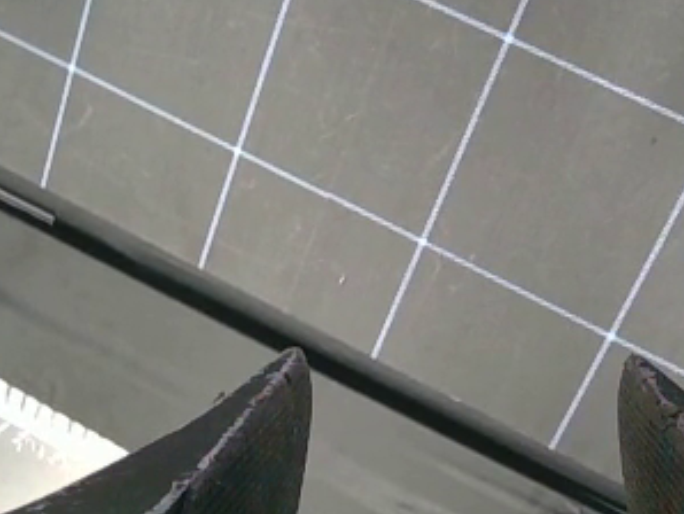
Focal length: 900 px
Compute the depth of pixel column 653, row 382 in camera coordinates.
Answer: It's roughly 12.3 cm from the lens.
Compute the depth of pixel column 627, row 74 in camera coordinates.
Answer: It's roughly 39.1 cm from the lens.
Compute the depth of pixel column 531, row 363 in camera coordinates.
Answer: It's roughly 44.5 cm from the lens.
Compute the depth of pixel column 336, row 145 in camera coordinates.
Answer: It's roughly 45.7 cm from the lens.
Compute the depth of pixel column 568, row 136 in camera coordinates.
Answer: It's roughly 40.9 cm from the lens.
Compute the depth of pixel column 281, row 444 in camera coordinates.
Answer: It's roughly 12.7 cm from the lens.
